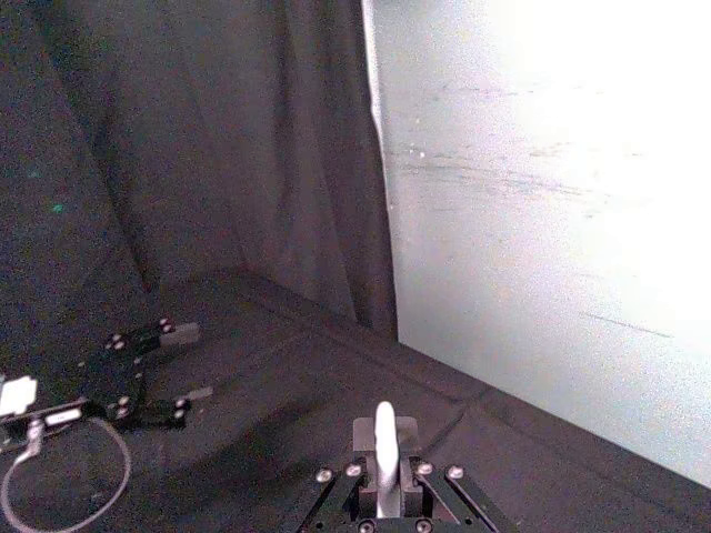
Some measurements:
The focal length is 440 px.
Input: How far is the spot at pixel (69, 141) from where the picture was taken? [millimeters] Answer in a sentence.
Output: In camera coordinates, the spot at pixel (69, 141) has a depth of 668 mm.
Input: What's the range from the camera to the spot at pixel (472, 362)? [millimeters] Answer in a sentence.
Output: Looking through the camera, the spot at pixel (472, 362) is about 911 mm away.
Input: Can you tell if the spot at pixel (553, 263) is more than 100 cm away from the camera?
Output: no
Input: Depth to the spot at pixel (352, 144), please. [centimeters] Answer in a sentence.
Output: Looking through the camera, the spot at pixel (352, 144) is about 85.3 cm away.
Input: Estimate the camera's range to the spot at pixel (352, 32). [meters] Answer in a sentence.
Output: From the lens, the spot at pixel (352, 32) is about 0.784 m away.
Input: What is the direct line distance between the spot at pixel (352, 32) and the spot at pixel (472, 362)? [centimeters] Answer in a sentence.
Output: The actual distance between the spot at pixel (352, 32) and the spot at pixel (472, 362) is close to 68.3 cm.
